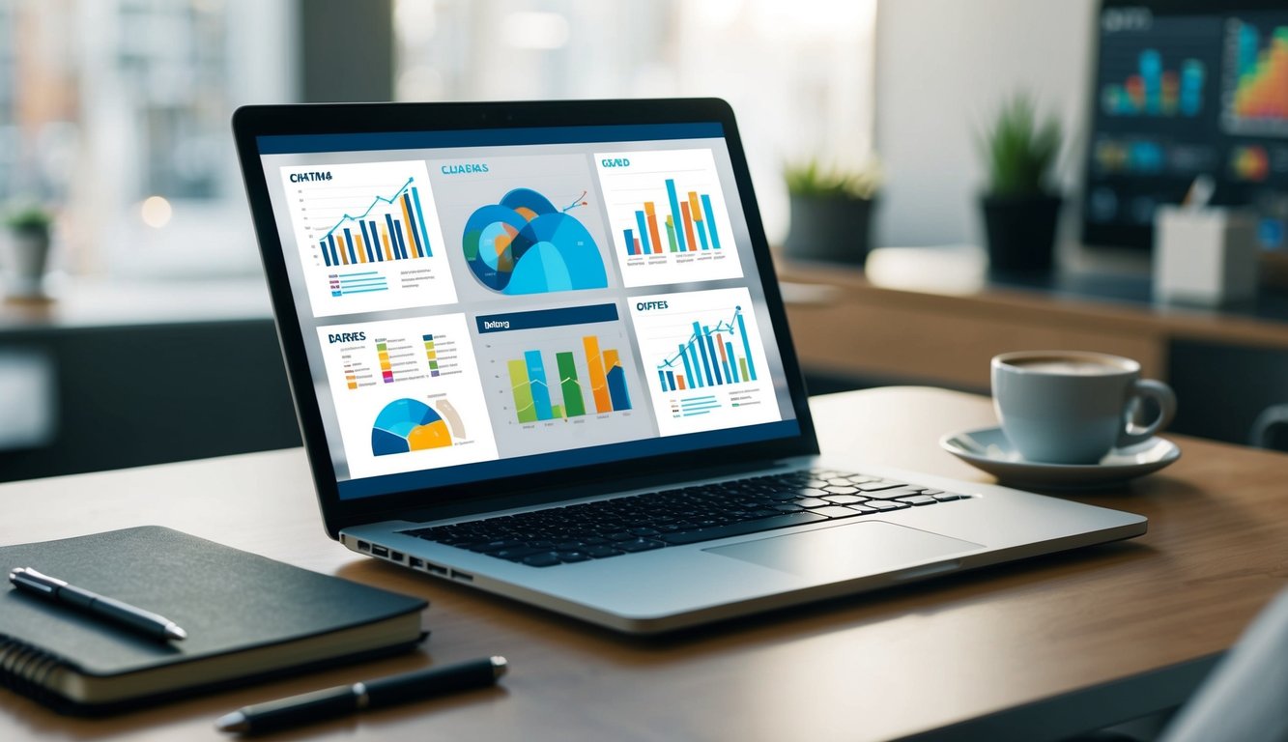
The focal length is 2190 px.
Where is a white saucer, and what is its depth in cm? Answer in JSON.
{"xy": [1058, 474], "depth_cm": 119.5}
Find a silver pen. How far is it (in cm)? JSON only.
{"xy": [96, 605], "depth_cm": 90.0}
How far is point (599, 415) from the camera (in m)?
1.152
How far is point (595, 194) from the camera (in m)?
1.187
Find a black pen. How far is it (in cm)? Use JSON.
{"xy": [362, 696], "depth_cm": 86.6}
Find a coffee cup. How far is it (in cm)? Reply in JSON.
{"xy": [1073, 404], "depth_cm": 121.2}
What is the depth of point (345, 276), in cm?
109.5
